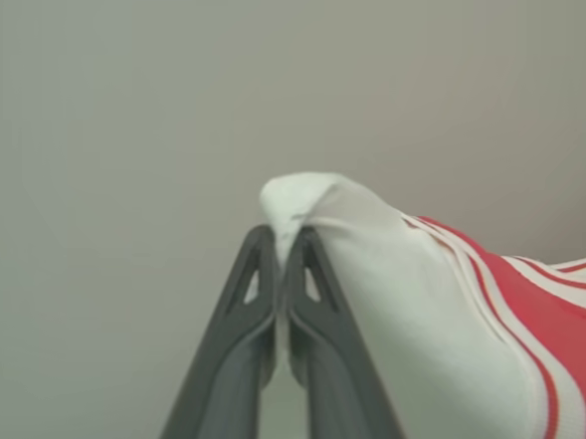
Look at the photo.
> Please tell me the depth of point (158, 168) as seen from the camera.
Its depth is about 34.1 centimetres.
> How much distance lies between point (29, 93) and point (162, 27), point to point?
Estimated: 9.4 centimetres.
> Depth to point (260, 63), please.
34.0 centimetres, roughly.
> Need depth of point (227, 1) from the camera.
I'd say 31.6 centimetres.
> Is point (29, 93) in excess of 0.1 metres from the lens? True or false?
True.
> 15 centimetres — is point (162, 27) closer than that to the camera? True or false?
False.
